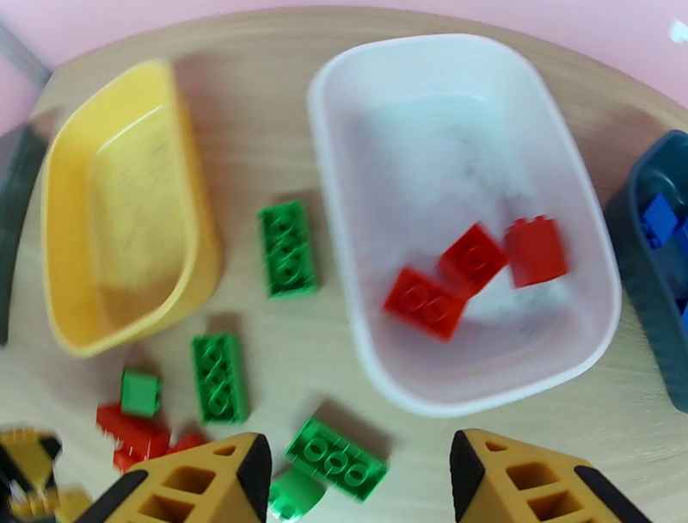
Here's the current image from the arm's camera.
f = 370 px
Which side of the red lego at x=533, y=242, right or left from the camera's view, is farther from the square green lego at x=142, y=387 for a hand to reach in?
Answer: Right
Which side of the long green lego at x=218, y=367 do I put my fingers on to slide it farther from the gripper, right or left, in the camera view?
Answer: Right
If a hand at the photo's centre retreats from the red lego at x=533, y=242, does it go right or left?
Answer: Left
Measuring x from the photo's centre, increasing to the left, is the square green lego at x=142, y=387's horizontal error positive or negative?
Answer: Positive
